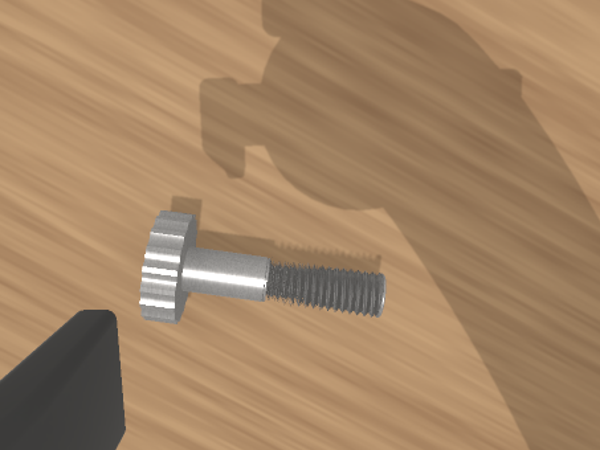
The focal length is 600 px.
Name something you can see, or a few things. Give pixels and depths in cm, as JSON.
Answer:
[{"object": "bolt", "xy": [241, 275], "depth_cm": 25.5}]

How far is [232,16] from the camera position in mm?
262

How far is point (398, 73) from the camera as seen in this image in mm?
268

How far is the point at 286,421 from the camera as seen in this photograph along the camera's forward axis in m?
0.307

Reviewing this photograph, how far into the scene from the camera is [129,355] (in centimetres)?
29.9

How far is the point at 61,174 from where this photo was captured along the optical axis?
0.278 m

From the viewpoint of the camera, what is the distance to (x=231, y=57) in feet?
0.873

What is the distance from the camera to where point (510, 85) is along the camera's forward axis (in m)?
0.270

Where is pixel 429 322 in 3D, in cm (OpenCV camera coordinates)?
(6.2, 4.7, 29.6)

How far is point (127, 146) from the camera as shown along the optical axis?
275mm
